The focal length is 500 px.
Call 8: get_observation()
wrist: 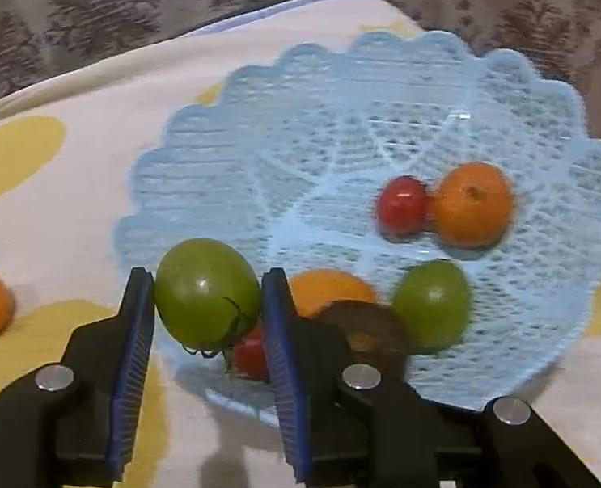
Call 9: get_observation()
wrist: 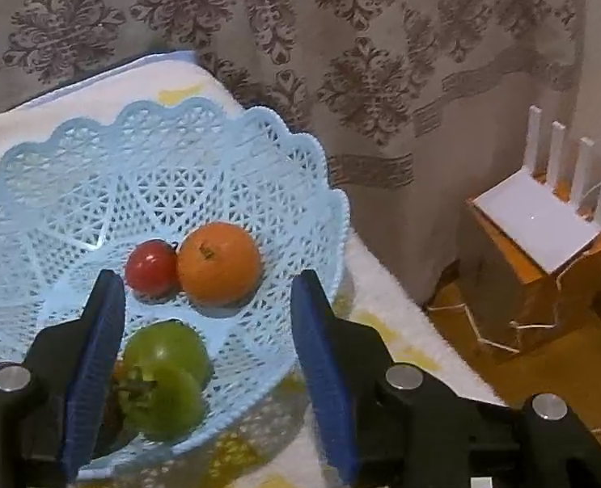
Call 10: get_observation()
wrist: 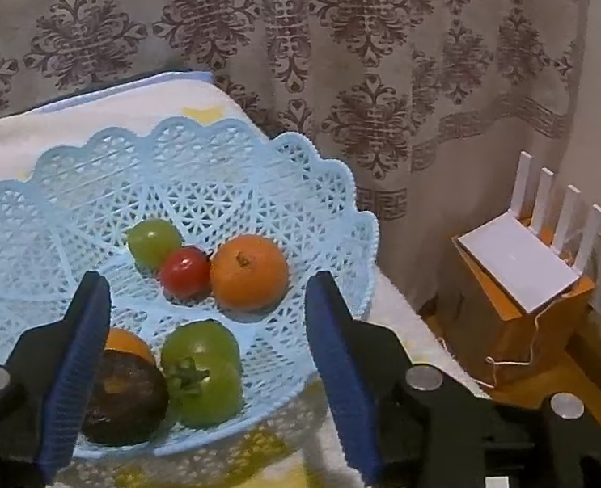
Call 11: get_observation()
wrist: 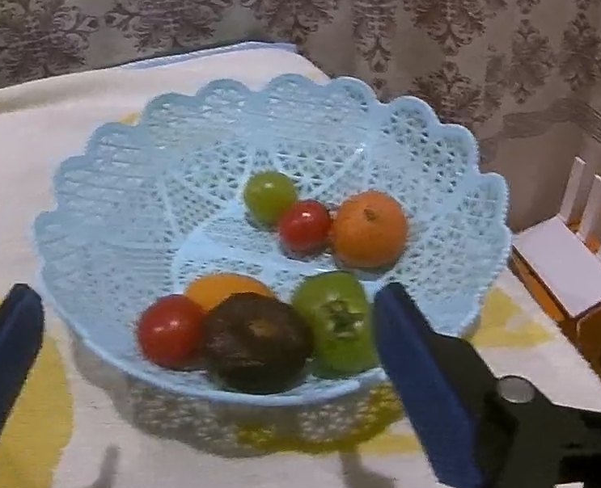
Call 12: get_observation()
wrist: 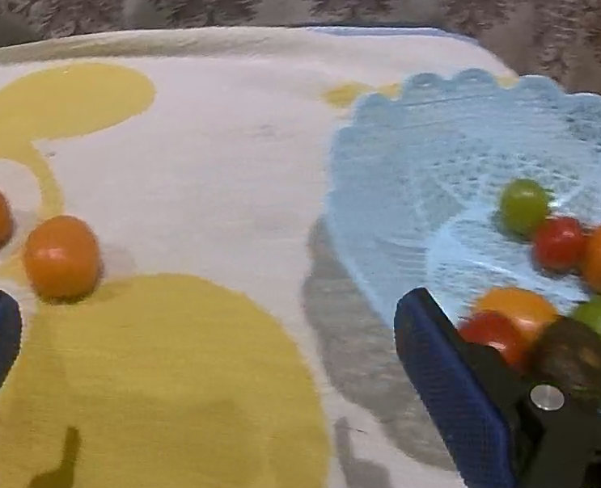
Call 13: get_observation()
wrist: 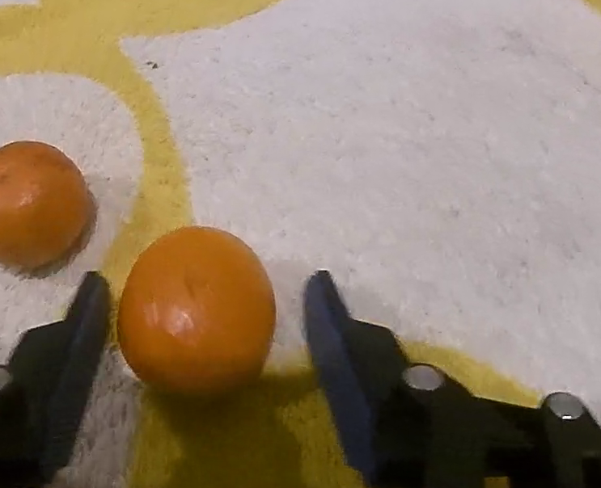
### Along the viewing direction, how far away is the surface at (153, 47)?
The surface at (153, 47) sits about 18.4 cm away.

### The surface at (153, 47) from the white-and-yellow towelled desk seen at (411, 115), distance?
Approximately 10.6 cm.

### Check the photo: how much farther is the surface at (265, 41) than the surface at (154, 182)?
The surface at (265, 41) is farther by 3.0 cm.

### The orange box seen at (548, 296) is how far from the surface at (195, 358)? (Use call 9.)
~79.9 cm

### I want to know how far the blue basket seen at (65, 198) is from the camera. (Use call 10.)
Close to 27.6 cm.

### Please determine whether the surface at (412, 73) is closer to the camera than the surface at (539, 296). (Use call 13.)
no

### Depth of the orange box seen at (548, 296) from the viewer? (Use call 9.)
Looks like 81.6 cm.

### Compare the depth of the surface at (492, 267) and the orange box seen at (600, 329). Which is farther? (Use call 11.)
The orange box seen at (600, 329), by depth.

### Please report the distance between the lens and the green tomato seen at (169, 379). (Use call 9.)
15.6 cm from the camera.

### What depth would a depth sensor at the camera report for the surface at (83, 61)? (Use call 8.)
Close to 50.2 cm.

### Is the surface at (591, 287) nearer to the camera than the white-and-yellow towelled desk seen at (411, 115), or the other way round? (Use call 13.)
That would be the surface at (591, 287).

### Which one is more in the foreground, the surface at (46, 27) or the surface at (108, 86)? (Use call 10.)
It's the surface at (46, 27).

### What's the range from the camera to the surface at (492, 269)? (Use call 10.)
About 88.1 cm from the camera.

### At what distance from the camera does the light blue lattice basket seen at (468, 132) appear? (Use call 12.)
Roughly 27.0 cm.

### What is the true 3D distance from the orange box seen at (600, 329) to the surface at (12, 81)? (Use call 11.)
It's about 104.9 cm.

